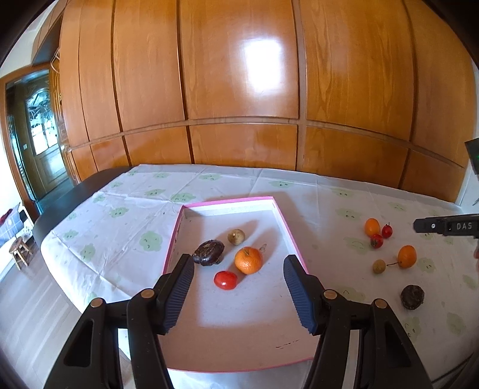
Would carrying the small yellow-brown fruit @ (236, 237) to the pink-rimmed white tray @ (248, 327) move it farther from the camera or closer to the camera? Closer
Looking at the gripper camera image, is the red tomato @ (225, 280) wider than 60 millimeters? No
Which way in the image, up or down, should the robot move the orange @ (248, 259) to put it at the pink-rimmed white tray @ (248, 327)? Down
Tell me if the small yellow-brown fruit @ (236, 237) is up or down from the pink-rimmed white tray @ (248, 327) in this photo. Up
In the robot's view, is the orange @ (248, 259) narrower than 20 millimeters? No
